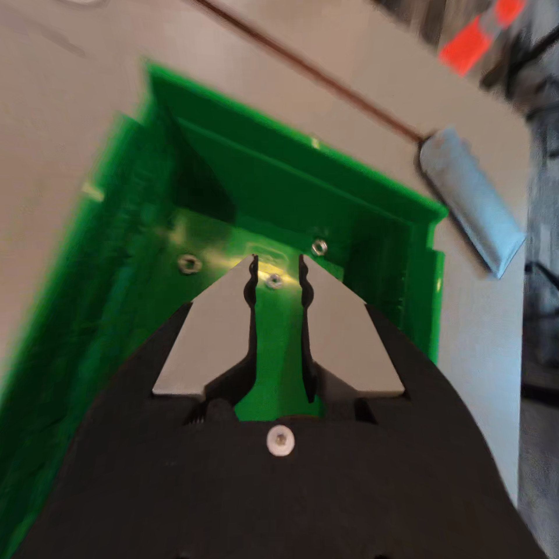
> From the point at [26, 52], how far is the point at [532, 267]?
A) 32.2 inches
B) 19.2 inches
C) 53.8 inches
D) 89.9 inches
D
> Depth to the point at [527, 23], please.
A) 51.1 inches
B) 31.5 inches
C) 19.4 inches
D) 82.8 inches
D
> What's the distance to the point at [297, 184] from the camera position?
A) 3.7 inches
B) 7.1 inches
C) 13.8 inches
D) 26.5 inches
B
